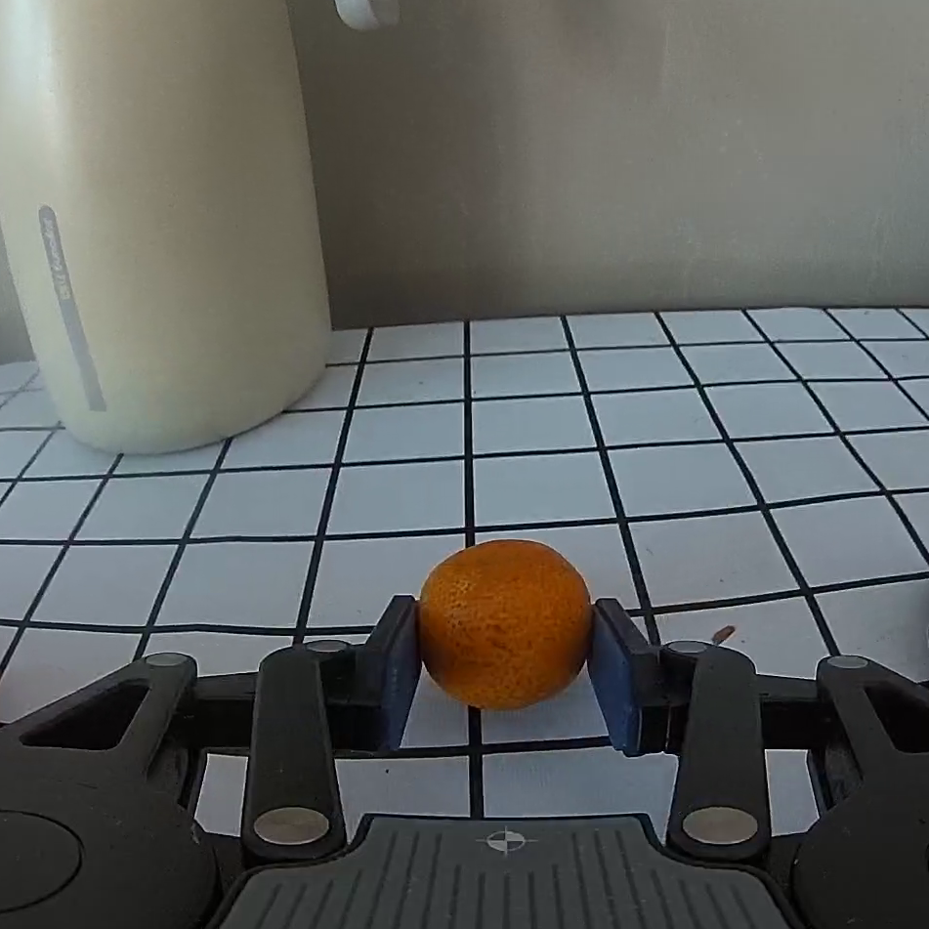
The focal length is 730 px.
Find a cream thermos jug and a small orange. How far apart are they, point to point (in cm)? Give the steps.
Cream thermos jug: pixel (146, 123), depth ≈ 20.7 cm
Small orange: pixel (504, 609), depth ≈ 13.7 cm
Offset across the image ≈ 18.3 cm
Depth offset = 20.7 - 13.7 = 7.0 cm
Total distance = √(offset across the image² + depth offset²) = √(18.3² + 7.0²) = 19.6 cm
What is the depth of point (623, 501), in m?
0.234
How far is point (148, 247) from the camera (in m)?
0.224
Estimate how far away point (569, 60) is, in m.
0.326
